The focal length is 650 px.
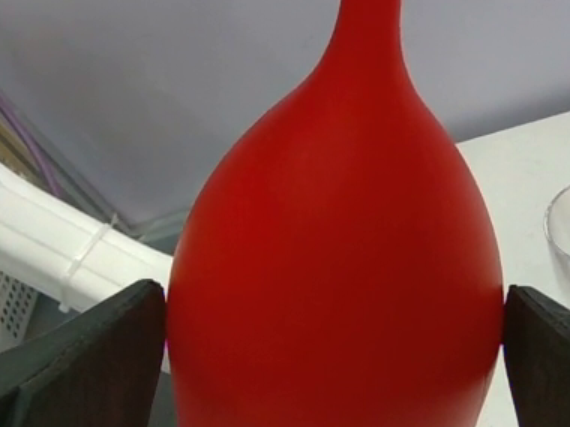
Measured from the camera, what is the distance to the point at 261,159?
11.3 cm

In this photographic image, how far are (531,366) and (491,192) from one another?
1.603 feet

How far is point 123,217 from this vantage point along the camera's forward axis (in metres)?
0.797

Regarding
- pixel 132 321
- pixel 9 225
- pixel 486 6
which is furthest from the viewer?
pixel 486 6

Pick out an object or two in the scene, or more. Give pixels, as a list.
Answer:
- red wine glass [330,354]

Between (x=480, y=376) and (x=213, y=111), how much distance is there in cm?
57.4

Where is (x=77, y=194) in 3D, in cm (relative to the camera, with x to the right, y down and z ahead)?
(-23.0, -2.2, 75.4)

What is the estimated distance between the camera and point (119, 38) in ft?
2.034

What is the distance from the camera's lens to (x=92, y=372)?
0.109 metres

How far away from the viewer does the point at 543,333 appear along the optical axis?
4.61 inches

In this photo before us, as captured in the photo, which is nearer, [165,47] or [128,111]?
[165,47]

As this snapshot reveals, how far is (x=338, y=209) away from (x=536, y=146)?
55.0 centimetres

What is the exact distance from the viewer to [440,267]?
112mm

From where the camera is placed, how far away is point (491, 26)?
1.879ft

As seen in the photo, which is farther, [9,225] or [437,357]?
[9,225]

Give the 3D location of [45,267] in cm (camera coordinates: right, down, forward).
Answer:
(-14.6, 3.3, 41.4)

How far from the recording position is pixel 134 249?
0.430m

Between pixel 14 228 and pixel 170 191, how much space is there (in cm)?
35.1
